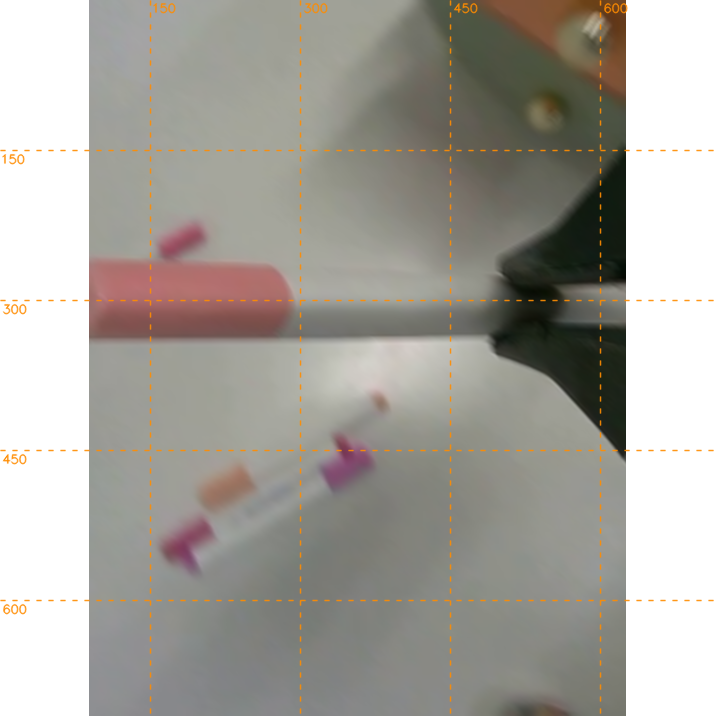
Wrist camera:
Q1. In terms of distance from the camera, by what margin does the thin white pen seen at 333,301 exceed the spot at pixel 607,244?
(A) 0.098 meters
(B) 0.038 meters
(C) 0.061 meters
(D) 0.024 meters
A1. (B)

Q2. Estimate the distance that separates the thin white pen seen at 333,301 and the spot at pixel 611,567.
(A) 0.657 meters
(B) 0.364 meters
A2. (B)

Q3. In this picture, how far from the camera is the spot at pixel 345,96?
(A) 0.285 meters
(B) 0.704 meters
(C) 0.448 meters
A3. (C)

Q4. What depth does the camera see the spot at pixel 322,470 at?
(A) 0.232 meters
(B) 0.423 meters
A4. (B)

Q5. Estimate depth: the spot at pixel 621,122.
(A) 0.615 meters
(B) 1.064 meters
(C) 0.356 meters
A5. (C)

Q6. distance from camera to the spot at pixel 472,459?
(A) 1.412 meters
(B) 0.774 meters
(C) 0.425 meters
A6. (C)

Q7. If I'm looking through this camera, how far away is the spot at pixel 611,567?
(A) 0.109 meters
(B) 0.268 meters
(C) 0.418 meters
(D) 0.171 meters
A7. (C)

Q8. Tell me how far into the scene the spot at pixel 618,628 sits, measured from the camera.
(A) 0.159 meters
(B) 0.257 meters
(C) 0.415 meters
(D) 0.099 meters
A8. (C)

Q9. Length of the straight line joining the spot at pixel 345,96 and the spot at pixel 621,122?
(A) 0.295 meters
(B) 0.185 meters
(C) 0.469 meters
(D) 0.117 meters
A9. (B)

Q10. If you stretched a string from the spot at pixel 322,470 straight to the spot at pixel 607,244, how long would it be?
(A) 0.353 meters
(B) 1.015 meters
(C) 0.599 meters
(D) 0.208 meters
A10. (A)

